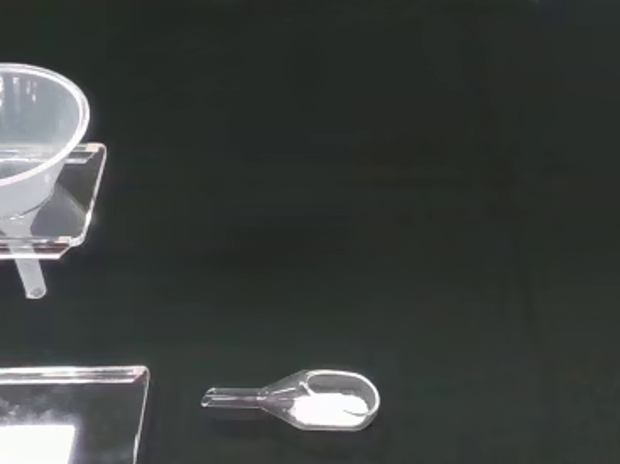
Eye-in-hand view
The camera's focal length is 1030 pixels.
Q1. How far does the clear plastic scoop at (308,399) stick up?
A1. 0.7 in

